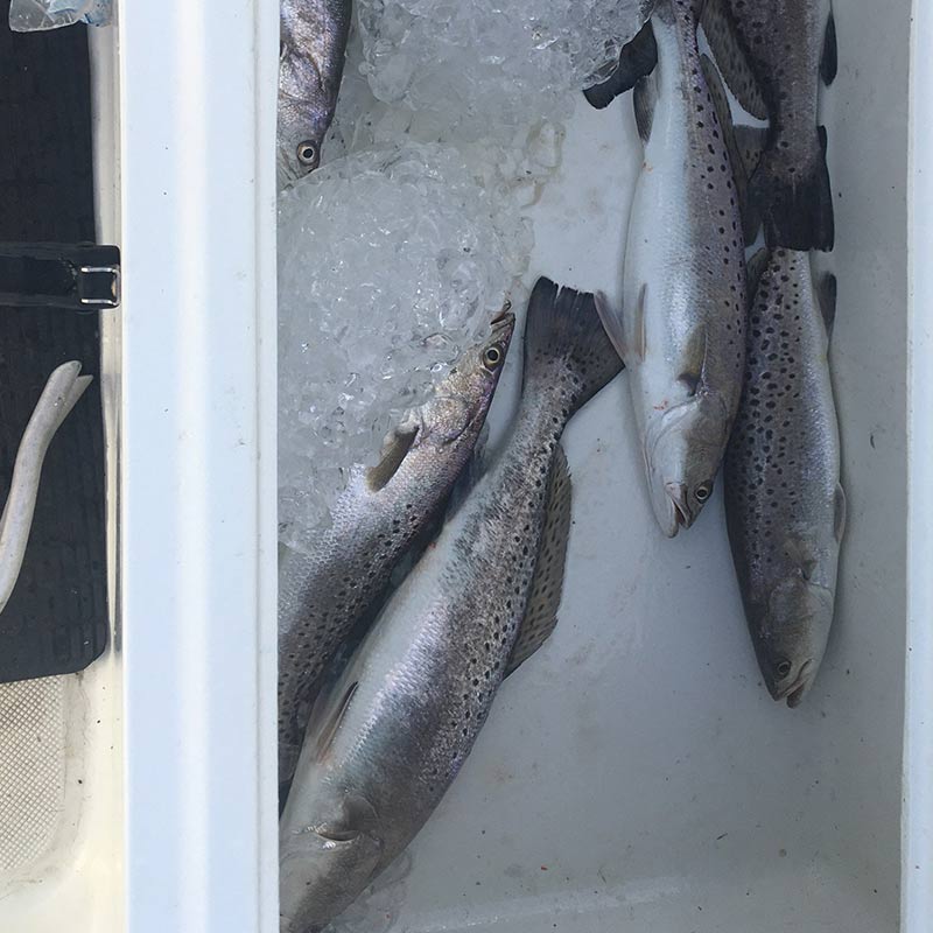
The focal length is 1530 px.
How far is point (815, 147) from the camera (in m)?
0.999
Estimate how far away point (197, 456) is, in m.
0.733
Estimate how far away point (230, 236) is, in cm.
73.0
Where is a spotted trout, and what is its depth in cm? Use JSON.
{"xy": [783, 453], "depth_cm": 101.4}
